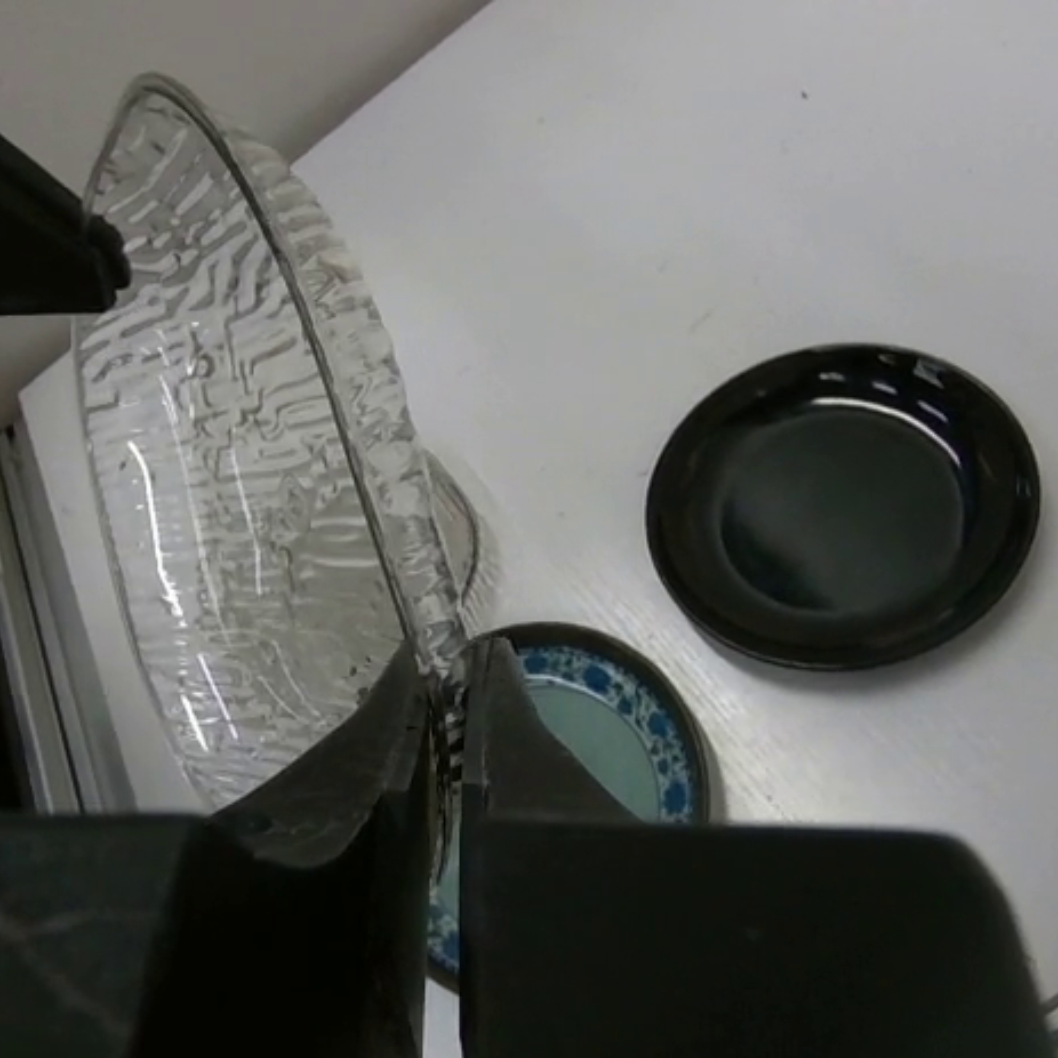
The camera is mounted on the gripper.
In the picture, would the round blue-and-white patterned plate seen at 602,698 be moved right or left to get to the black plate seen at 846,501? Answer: right
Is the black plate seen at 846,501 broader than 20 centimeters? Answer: no
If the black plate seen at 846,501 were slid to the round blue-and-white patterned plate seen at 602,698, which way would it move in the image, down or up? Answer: down
